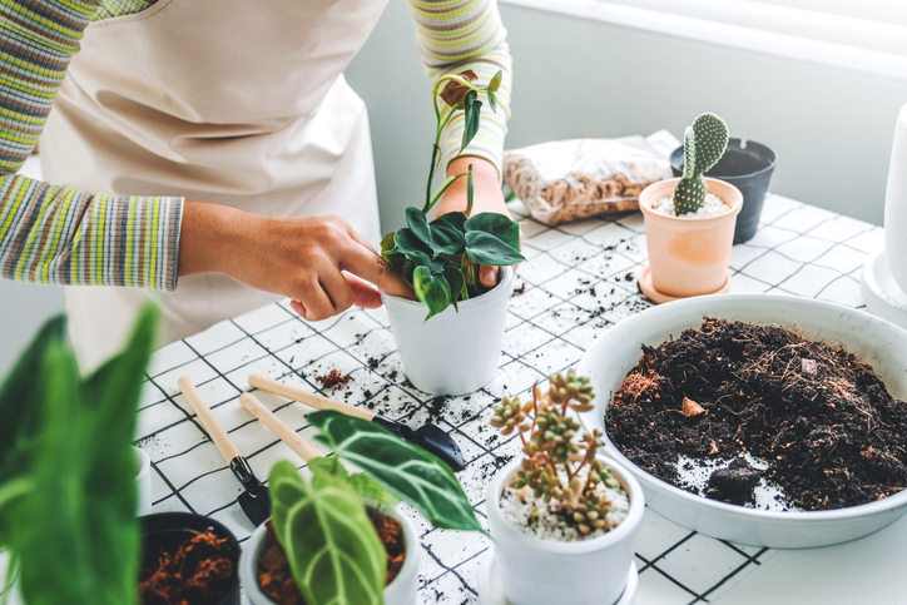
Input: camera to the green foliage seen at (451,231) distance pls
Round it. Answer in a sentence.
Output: From the lens, the green foliage seen at (451,231) is about 77 cm away.
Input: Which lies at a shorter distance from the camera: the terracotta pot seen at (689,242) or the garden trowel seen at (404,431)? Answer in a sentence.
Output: Comparing how far the terracotta pot seen at (689,242) and the garden trowel seen at (404,431) are from the camera, the nearer is the garden trowel.
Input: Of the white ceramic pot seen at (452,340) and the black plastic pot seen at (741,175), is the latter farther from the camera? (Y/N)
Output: Y
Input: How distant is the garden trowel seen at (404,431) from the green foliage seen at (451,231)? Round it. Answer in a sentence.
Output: The Euclidean distance from the green foliage seen at (451,231) to the garden trowel seen at (404,431) measures 17 cm.
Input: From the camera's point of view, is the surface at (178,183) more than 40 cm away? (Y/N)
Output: Y
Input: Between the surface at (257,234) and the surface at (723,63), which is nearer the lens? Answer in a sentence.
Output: Comparing the surface at (723,63) and the surface at (257,234), the smaller distance from the camera belongs to the surface at (257,234).
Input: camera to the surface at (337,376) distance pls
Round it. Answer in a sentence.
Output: The z-distance from the camera to the surface at (337,376) is 87 cm.
